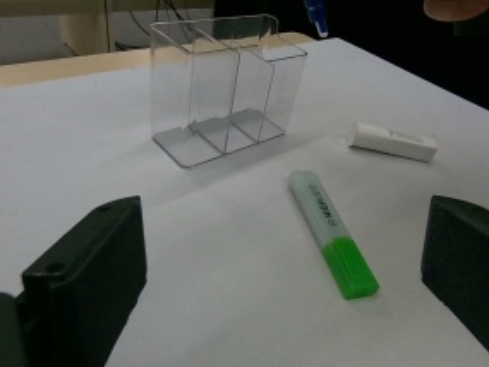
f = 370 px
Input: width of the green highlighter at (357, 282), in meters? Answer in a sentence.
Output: In reality, the green highlighter at (357, 282) is 0.024 meters wide.
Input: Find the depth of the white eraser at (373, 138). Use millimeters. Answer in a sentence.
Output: The white eraser at (373, 138) sits 377 millimeters from the camera.
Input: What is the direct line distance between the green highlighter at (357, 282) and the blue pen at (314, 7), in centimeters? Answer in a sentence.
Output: Measured in 3D, the distance from the green highlighter at (357, 282) to the blue pen at (314, 7) is 17.8 centimeters.
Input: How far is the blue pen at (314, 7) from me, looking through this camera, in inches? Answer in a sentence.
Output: The range from the camera to the blue pen at (314, 7) is 9.3 inches.
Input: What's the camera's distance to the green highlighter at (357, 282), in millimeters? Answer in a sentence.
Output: From the lens, the green highlighter at (357, 282) is about 242 millimeters away.
